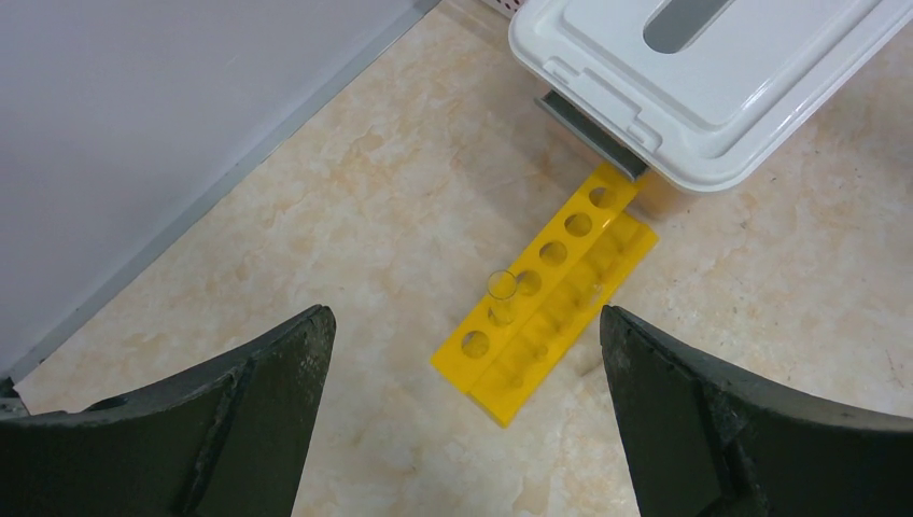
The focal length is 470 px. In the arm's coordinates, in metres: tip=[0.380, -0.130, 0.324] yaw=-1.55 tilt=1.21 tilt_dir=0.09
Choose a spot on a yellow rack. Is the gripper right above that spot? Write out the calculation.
Yellow rack: pixel (524, 352)
Spot straight below the gripper: (521, 384)
Error right in the image ≈ 0.005 m
Error up in the image ≈ 0.028 m
Image right, in the arm's axes = (cos(yaw), sin(yaw)) = (cos(-1.55), sin(-1.55)) = (0.021, -1.000)
Image up, in the arm's axes = (-sin(yaw), cos(yaw)) = (1.000, 0.021)
Move = error right * image right + error up * image up = 0.005 * (0.021, -1.000) + 0.028 * (1.000, 0.021) = (0.028, -0.004) m
New position = tip + move = (0.380, -0.130) + (0.028, -0.004) = (0.408, -0.134) m
Length of the move = sqrt(0.028^2 + (-0.004)^2) = 0.028 m
Lined up (within 0.02 m)? 0.028 >= 0.02, so no
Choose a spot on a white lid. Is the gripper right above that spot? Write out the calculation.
White lid: pixel (705, 105)
Spot straight below the gripper: (521, 384)
Error right in the image ≈ 0.144 m
Error up in the image ≈ 0.177 m
Image right, in the arm's axes = (cos(yaw), sin(yaw)) = (cos(-1.55), sin(-1.55)) = (0.021, -1.000)
Image up, in the arm's axes = (-sin(yaw), cos(yaw)) = (1.000, 0.021)
Move = error right * image right + error up * image up = 0.144 * (0.021, -1.000) + 0.177 * (1.000, 0.021) = (0.180, -0.140) m
New position = tip + move = (0.380, -0.130) + (0.180, -0.140) = (0.560, -0.270) m
Length of the move = sqrt(0.180^2 + (-0.140)^2) = 0.228 m
Lined up (within 0.02 m)? 0.228 >= 0.02, so no
